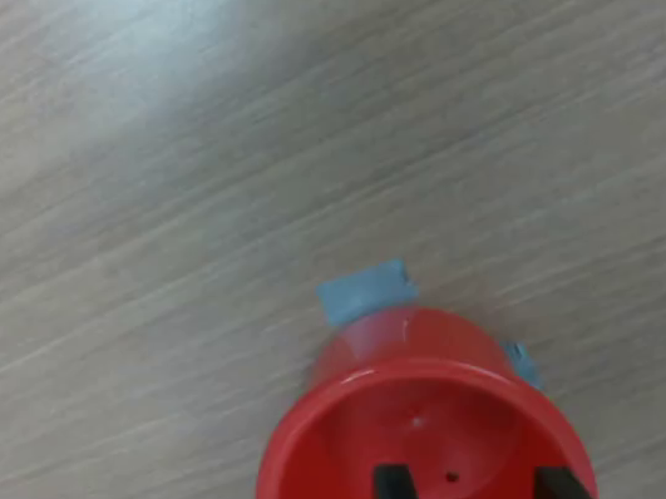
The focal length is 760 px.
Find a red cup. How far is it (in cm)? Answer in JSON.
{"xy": [414, 389], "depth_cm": 28.2}
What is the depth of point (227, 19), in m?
0.260
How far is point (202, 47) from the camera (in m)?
0.262
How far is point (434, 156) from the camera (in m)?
0.266
